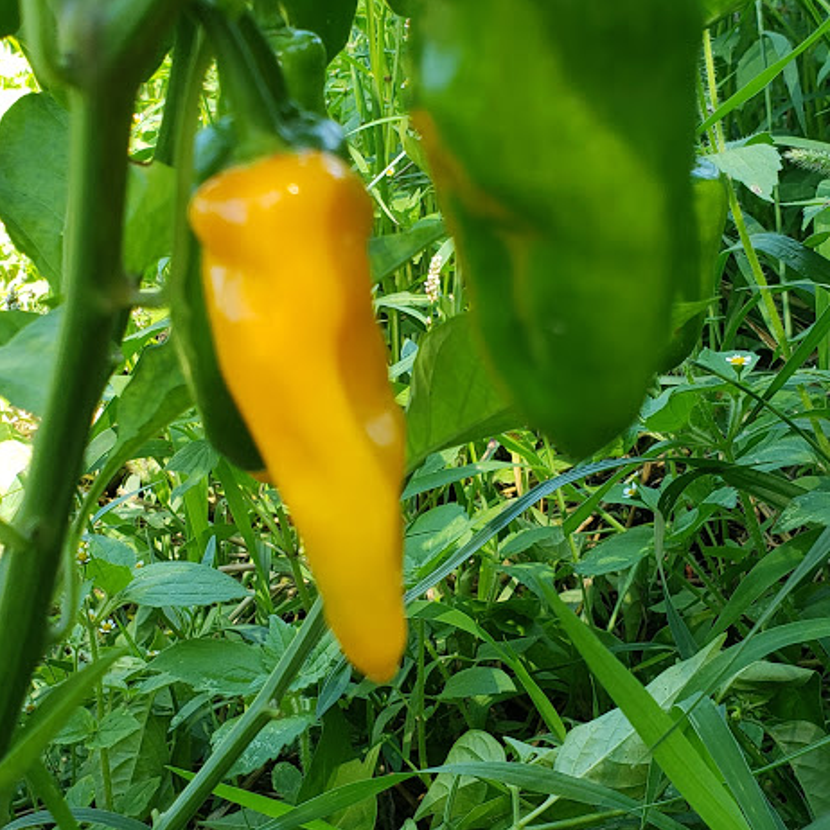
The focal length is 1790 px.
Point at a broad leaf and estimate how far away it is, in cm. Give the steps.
Pixel: (29, 180)
Endpoints: (26, 96), (52, 290)
Size in pixels = √((52 − 26)² + (290 − 96)²) = 196 px
True size ≈ 5.4 cm
Distance = focal length × true size ÷ size in pixels = 1790 × 5.4 ÷ 196 = 49.3 cm
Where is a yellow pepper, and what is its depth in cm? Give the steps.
Pixel: (313, 378)
Endpoints: (263, 158), (385, 679)
Size in pixels = √((385 − 263)² + (679 − 158)²) = 535 px
True size ≈ 11.0 cm
Distance = focal length × true size ÷ size in pixels = 1790 × 11.0 ÷ 535 = 36.8 cm
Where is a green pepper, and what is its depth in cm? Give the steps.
Pixel: (198, 318)
Endpoints: (198, 135), (220, 451)
Size in pixels = √((220 − 198)² + (451 − 135)²) = 317 px
True size ≈ 7.1 cm
Distance = focal length × true size ÷ size in pixels = 1790 × 7.1 ÷ 317 = 40.1 cm
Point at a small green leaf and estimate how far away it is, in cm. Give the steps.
Pixel: (453, 394)
Endpoints: (448, 446), (462, 315)
Size in pixels = √((462 − 448)² + (446 − 315)²) = 132 px
True size ≈ 3.5 cm
Distance = focal length × true size ÷ size in pixels = 1790 × 3.5 ÷ 132 = 47.5 cm
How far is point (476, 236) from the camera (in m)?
0.34
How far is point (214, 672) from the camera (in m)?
0.66
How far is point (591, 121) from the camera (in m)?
0.32
